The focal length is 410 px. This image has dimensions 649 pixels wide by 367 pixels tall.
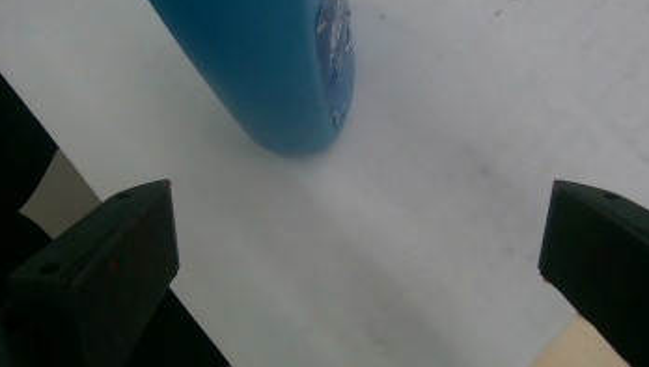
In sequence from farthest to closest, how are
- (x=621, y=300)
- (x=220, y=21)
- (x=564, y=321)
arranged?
(x=564, y=321)
(x=220, y=21)
(x=621, y=300)

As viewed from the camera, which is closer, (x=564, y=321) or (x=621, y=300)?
(x=621, y=300)

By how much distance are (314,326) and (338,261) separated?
0.033 m

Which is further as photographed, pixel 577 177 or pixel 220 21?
pixel 577 177

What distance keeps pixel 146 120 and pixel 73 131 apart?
46 mm

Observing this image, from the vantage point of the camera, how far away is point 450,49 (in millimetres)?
208

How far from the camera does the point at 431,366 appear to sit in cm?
18.9

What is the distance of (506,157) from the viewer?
197 millimetres

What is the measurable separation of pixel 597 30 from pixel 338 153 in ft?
0.469

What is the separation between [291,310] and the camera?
7.91 inches

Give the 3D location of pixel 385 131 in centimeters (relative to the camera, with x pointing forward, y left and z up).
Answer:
(20.7, -3.1, 2.7)

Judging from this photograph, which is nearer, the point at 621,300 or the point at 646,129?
the point at 621,300

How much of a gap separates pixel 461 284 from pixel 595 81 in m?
0.119

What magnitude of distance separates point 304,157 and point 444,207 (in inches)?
2.92

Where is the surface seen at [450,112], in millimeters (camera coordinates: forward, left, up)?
(204, -63, 36)

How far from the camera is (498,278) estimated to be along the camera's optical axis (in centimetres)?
19.0

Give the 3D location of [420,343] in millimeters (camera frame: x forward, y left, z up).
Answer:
(191, -45, -75)

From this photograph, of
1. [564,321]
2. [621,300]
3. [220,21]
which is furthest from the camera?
[564,321]

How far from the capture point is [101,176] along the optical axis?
0.224 meters

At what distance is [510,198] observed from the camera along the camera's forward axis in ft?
0.638

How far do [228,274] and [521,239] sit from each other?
5.65 inches

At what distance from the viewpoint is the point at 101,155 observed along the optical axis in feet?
0.742

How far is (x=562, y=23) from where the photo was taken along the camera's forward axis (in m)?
0.203
